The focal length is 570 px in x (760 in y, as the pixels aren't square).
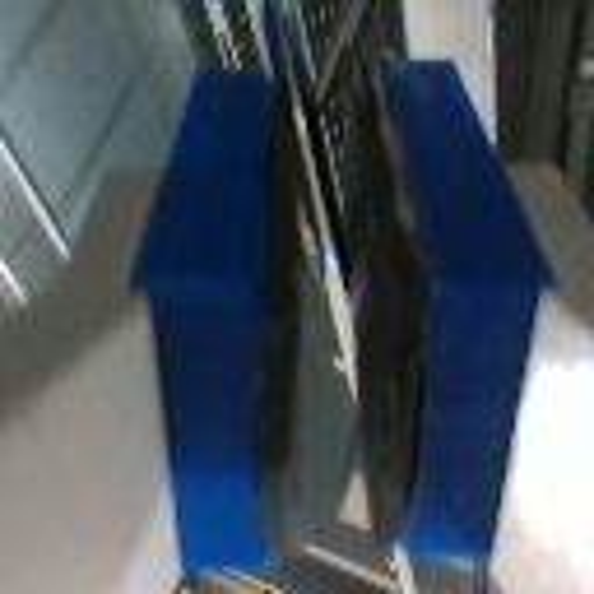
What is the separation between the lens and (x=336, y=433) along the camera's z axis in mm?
177

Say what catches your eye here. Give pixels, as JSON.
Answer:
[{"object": "oven tray", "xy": [331, 280]}]

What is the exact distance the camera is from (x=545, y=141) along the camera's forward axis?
0.200 meters

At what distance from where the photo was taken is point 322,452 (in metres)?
0.176

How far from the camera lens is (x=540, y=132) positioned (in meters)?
0.202

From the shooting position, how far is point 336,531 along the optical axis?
16.6 centimetres

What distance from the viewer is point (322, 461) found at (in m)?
0.175
